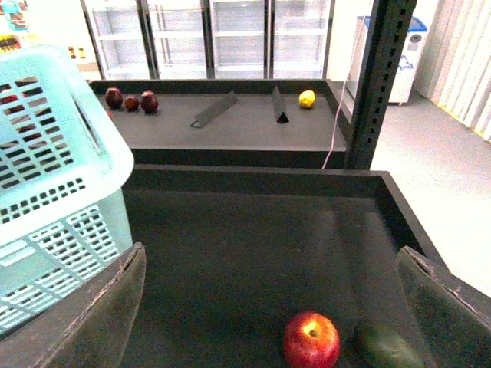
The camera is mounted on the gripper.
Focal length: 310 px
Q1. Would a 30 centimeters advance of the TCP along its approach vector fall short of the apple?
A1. No.

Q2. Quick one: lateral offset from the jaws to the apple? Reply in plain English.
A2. Roughly 8.4 centimeters right for the apple.

